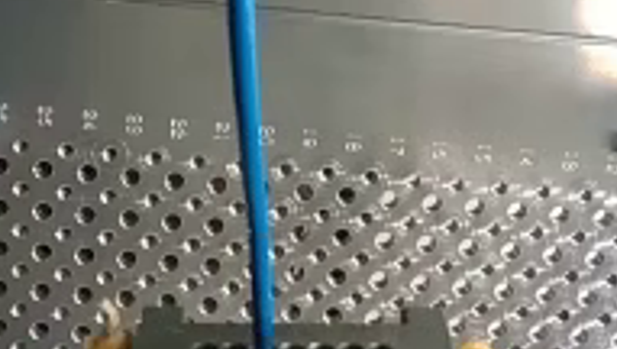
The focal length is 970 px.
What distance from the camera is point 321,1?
1.406 feet

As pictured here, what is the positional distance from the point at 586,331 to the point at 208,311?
0.18 meters

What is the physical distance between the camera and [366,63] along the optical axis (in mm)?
436

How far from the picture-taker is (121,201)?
44.6 cm

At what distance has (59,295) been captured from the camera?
45.6 cm

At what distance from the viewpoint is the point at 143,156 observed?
44.2 centimetres

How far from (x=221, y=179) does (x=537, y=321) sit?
167 mm

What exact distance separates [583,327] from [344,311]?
0.381ft

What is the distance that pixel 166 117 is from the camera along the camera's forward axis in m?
0.44

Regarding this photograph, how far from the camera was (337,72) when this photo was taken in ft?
1.43

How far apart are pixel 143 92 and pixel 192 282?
0.09m

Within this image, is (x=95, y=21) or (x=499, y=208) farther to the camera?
(x=499, y=208)

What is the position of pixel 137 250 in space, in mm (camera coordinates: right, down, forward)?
(-80, 36, 452)

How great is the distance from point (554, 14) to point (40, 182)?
241mm

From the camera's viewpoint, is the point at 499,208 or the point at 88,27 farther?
the point at 499,208

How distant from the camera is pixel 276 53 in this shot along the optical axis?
43.3 centimetres

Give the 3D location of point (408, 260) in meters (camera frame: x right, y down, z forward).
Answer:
(0.047, 0.041, 0.460)

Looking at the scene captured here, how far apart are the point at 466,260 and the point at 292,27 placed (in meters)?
0.14

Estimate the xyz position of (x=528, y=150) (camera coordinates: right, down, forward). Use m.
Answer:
(0.100, -0.011, 0.448)

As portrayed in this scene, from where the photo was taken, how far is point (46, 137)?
438 millimetres

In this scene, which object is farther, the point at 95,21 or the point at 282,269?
the point at 282,269
